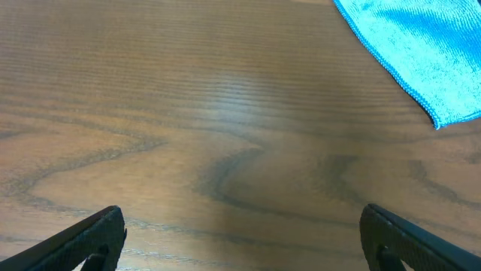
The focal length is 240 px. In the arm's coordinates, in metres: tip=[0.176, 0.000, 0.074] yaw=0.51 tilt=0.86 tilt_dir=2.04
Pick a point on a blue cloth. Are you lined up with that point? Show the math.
Blue cloth: at (421, 45)
Going straight down, the gripper lands at: (232, 234)
Offset right in the picture ~ 0.190 m
Offset up in the picture ~ 0.181 m
Picture right, in the arm's axes = (cos(yaw), sin(yaw)) = (cos(0.51), sin(0.51)) = (0.873, 0.488)
Picture up, in the arm's axes = (-sin(yaw), cos(yaw)) = (-0.488, 0.873)
Move = offset right * picture right + offset up * picture up = 0.190 * (0.873, 0.488) + 0.181 * (-0.488, 0.873) = (0.078, 0.251) m
New position = tip + move = (0.176, 0.000) + (0.078, 0.251) = (0.254, 0.251) m
Length of the move = sqrt(0.078**2 + 0.251**2) = 0.263 m
Lined up (within 0.02 m)? 0.263 >= 0.02, so no
